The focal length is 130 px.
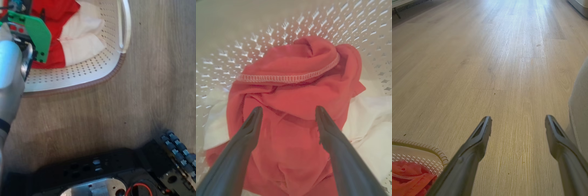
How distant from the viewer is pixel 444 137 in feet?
1.58

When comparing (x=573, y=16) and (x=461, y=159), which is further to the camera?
(x=573, y=16)

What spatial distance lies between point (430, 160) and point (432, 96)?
1.273 feet

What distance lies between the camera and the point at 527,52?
2.682 feet

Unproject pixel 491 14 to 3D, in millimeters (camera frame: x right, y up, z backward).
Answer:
(20, 920, -1502)

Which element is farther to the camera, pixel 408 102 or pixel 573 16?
pixel 573 16

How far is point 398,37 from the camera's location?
1.21m

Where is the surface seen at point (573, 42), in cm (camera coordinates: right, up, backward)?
(59.1, 40.0, -86.5)

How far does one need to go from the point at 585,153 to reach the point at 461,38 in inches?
42.30

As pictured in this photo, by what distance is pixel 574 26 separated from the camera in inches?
41.97

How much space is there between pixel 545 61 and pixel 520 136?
1.647ft

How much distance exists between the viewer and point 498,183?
0.35 m

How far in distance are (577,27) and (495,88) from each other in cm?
102.6

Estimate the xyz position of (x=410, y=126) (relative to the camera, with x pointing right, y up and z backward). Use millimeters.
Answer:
(-277, -102, -536)

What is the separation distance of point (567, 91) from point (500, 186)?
44.7 cm

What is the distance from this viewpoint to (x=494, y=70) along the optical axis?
0.72 metres

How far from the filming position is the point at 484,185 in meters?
0.35

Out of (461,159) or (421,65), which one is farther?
(421,65)

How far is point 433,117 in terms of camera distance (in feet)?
1.80

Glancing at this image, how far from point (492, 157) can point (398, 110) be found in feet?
1.43

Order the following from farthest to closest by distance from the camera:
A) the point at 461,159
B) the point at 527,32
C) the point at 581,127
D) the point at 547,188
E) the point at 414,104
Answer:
the point at 527,32
the point at 414,104
the point at 547,188
the point at 581,127
the point at 461,159

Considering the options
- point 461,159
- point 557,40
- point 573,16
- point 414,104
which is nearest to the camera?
point 461,159

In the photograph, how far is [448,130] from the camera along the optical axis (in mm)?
498
